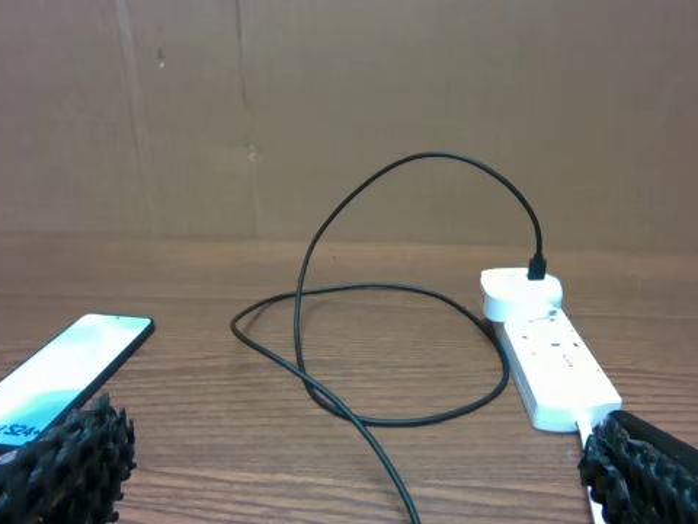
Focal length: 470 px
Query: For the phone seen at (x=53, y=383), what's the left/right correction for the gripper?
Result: For the phone seen at (x=53, y=383): 250 mm left.
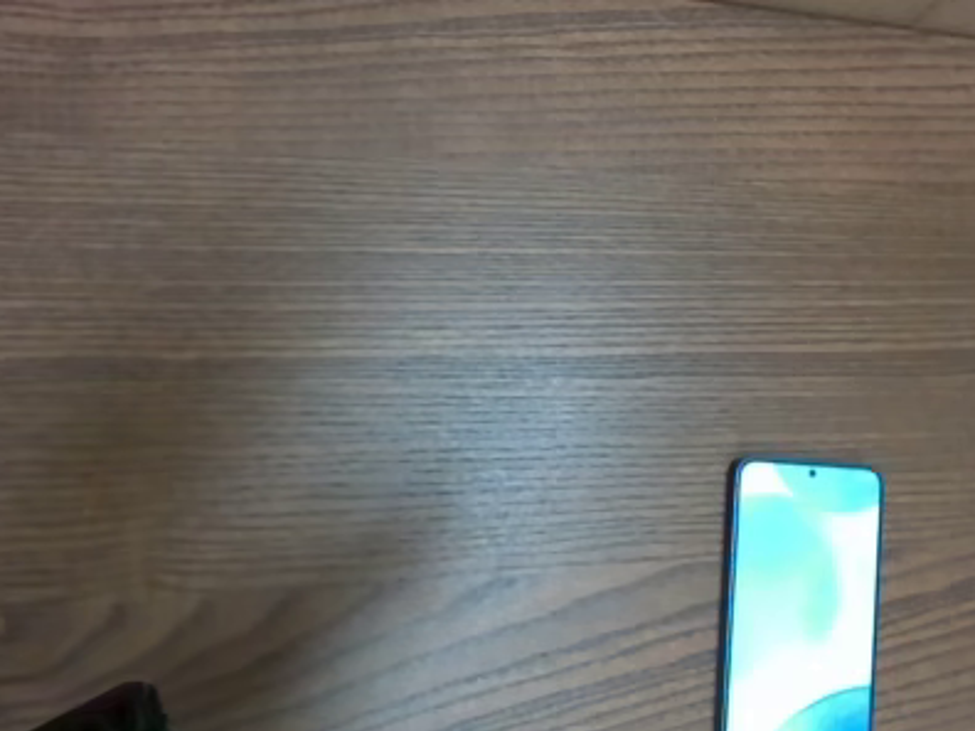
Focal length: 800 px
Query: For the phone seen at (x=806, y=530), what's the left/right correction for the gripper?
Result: For the phone seen at (x=806, y=530): 111 mm right.
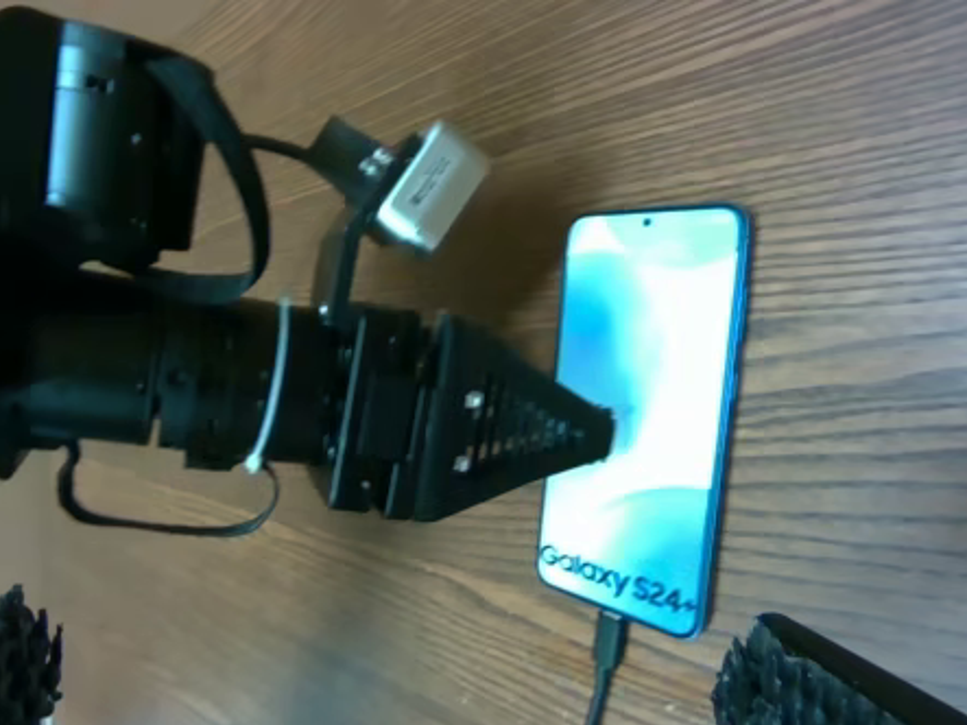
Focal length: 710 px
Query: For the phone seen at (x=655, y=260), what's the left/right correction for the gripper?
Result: For the phone seen at (x=655, y=260): 92 mm right.
